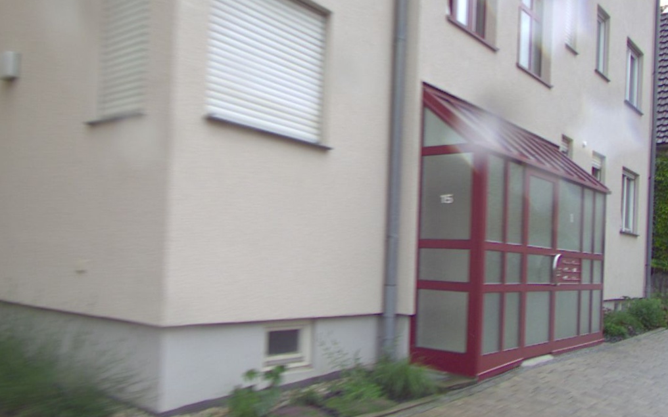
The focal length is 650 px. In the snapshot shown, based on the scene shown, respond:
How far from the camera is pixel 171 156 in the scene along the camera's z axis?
4.61 meters

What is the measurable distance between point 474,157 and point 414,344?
6.36 ft

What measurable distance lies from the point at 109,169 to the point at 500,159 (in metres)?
3.99

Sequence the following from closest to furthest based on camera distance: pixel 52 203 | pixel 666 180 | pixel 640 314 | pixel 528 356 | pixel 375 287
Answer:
pixel 52 203 → pixel 375 287 → pixel 528 356 → pixel 640 314 → pixel 666 180

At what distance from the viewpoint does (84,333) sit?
5.17 meters

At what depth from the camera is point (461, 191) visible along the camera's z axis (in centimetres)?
686

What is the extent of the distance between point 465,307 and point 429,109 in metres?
2.10

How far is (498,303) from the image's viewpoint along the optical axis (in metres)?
7.03

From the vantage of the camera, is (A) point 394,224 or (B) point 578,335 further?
(B) point 578,335

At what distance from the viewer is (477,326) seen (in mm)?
6677

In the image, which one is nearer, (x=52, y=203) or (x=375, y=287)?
(x=52, y=203)

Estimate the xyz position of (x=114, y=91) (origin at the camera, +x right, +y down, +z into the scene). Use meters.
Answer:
(-1.79, -0.93, 5.20)

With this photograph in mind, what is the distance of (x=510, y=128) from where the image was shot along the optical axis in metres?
8.42

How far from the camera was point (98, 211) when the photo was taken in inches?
200

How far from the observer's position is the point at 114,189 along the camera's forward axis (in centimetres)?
496

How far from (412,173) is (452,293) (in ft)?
4.18

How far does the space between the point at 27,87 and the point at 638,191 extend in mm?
14411

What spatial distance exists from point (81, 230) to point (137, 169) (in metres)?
0.86

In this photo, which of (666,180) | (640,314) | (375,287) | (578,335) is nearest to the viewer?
(375,287)

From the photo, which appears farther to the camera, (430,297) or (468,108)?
(468,108)

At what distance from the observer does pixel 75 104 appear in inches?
211

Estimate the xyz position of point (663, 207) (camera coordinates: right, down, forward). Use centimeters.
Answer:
(947, 2, 2093)

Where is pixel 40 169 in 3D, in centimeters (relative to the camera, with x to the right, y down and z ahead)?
(-266, -36, 564)
